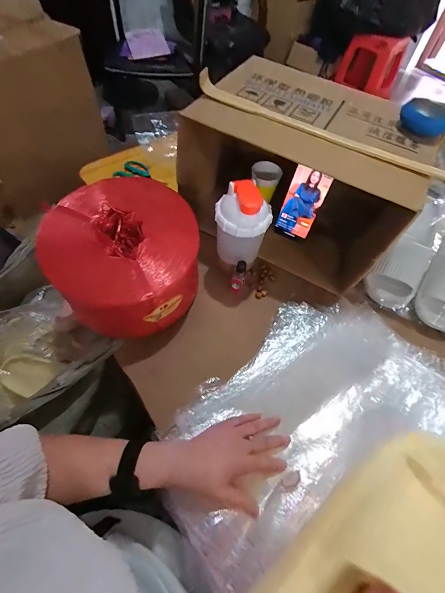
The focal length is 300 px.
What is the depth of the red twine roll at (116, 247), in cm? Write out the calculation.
Edge pixels: (35, 253), (198, 253)
True size across the line of sight: about 29.4 cm
Apparent size = 198 - 35 = 163 px
Depth = focal length * true size / apparent size = 300 * 29.4 / 163 = 54.1 cm
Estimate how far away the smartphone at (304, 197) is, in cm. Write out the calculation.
Edge pixels: (316, 170), (288, 235)
True size across the line of sight: about 14.5 cm
Apparent size = sqrt((316 - 288)^2 + (235 - 170)^2) = 71 px
Depth = focal length * true size / apparent size = 300 * 14.5 / 71 = 61.3 cm
